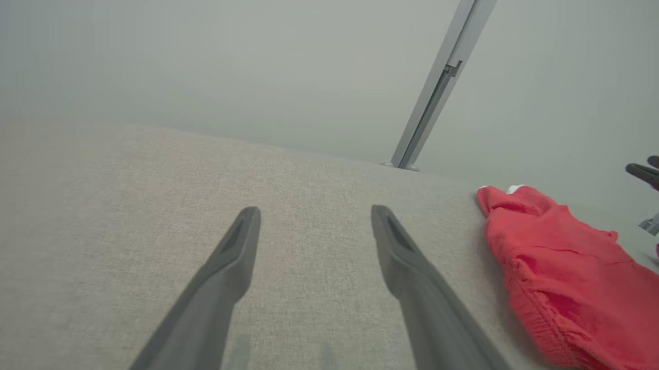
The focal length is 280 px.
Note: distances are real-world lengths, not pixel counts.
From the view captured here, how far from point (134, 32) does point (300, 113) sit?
332 mm

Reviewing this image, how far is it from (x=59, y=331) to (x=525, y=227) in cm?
32.1

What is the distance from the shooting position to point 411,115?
0.653m

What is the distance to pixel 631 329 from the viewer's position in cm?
16.2

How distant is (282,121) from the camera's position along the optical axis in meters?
0.614

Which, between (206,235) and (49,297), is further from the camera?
(206,235)

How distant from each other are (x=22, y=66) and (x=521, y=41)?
980 mm

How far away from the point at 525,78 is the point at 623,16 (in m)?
0.225

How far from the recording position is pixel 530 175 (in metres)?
0.791

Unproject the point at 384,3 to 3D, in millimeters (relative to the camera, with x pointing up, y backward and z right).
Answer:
(331, -516, 101)

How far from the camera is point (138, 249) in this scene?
174mm

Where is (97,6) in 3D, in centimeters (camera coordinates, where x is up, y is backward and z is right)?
(30.3, -44.9, -39.1)

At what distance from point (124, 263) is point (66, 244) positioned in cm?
4.1

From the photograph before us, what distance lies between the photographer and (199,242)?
0.630 ft

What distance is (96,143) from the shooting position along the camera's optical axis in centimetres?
27.0

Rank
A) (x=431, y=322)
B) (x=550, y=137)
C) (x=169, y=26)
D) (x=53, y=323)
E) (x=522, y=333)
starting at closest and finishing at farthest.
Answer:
(x=431, y=322)
(x=53, y=323)
(x=522, y=333)
(x=169, y=26)
(x=550, y=137)

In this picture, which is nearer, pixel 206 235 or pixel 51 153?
pixel 206 235

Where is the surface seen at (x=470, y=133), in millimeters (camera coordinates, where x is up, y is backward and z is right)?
(127, -701, 350)

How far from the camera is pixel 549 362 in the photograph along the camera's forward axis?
17.9 cm

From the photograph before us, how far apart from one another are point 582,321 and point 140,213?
1.020ft

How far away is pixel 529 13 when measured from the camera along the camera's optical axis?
0.559 metres

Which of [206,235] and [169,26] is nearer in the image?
[206,235]

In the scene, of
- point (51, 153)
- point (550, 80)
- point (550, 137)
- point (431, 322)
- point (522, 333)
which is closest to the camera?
point (431, 322)
